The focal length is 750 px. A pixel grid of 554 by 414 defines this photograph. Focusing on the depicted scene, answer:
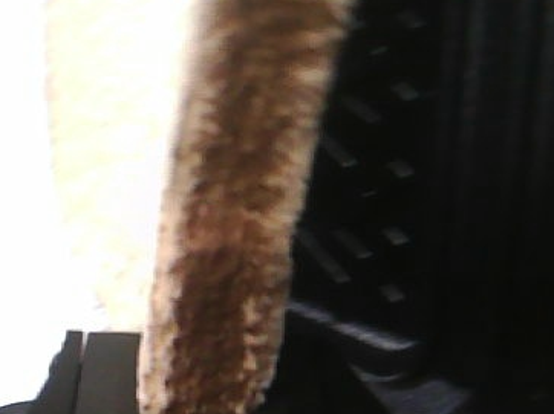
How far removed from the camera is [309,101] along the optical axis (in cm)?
8.0

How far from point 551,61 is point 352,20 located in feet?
0.13

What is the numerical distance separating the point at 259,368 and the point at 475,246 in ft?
0.17

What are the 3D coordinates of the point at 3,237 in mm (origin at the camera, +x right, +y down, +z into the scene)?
(-163, 18, 436)

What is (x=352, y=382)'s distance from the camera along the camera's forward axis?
0.10 metres

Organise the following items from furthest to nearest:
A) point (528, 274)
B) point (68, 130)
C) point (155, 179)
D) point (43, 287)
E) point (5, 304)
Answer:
point (5, 304) → point (43, 287) → point (68, 130) → point (155, 179) → point (528, 274)

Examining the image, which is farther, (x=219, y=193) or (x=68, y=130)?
(x=68, y=130)

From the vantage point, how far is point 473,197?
12.5 centimetres

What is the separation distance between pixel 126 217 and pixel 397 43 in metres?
0.09

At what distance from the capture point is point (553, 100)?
0.12m

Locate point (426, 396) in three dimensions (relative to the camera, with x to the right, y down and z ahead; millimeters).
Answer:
(26, 34, 138)

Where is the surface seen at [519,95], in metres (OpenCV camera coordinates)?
(0.036, -0.017, 0.118)

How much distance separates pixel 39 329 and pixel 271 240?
0.36 meters

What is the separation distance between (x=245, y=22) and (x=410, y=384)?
0.283ft

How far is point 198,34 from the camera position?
3.01 inches

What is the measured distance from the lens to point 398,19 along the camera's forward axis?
0.13m

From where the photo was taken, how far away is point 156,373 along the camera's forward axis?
8.8 centimetres

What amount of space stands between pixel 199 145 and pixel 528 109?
0.06m

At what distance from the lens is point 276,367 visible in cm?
10.4

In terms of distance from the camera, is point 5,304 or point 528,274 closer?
point 528,274

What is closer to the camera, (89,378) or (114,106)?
(89,378)

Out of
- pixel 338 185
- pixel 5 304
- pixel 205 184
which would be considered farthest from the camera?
pixel 5 304

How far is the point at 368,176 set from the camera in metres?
0.14
